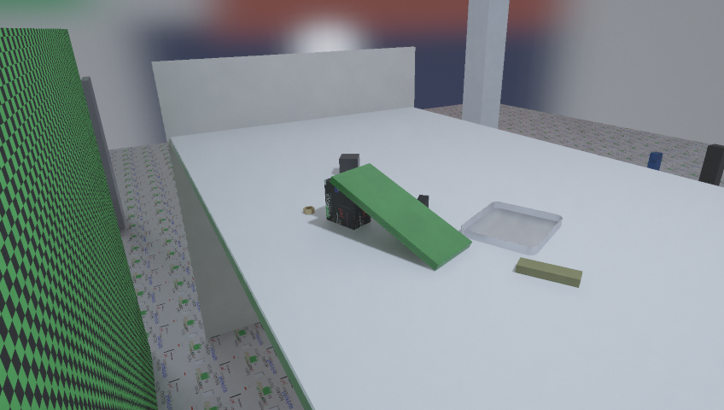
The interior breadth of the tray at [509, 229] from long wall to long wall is 0.13 meters.
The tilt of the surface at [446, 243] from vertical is 67°.
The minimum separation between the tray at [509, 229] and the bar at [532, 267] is 0.04 meters.
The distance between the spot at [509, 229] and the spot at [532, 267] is 0.15 meters.
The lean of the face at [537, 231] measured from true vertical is 90°.
